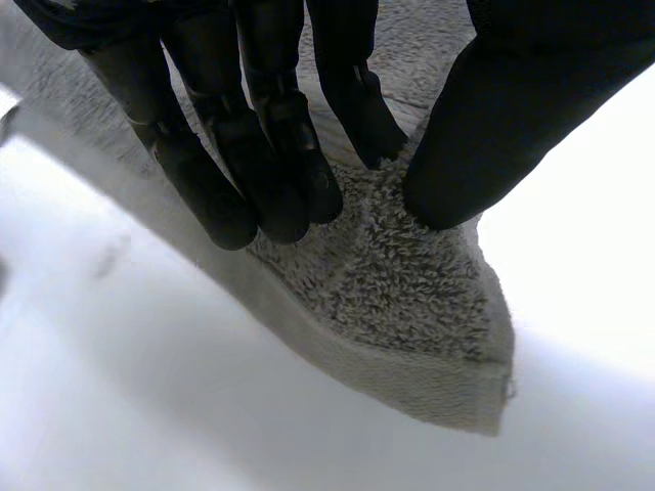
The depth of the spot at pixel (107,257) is 0.198 m.
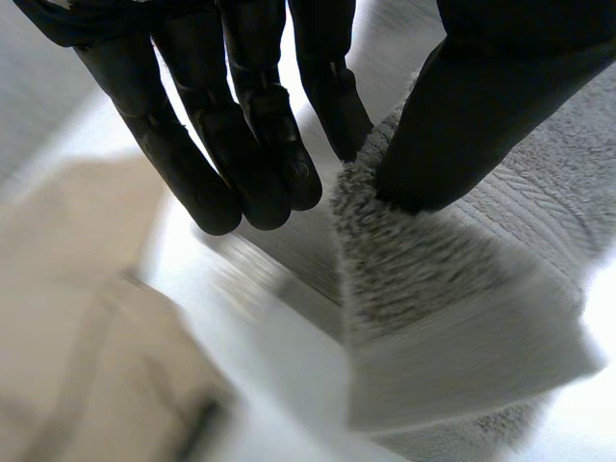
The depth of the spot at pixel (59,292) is 0.256 m.
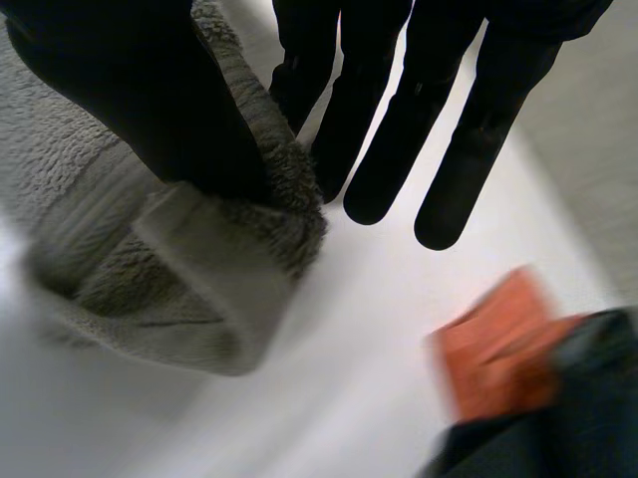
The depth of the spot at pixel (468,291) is 0.347 m.
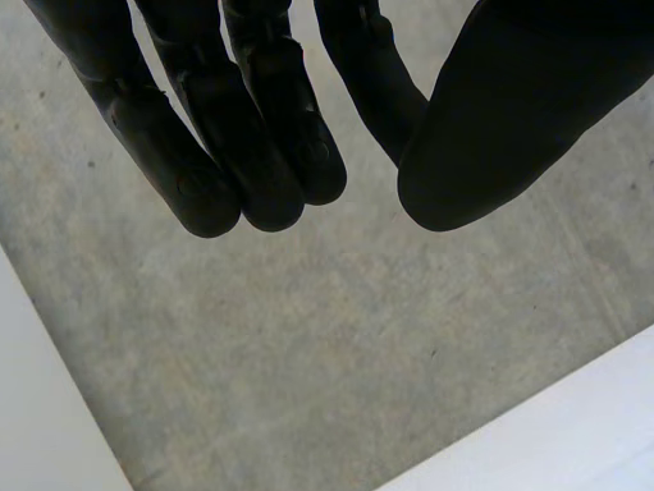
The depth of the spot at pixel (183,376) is 0.548 m.
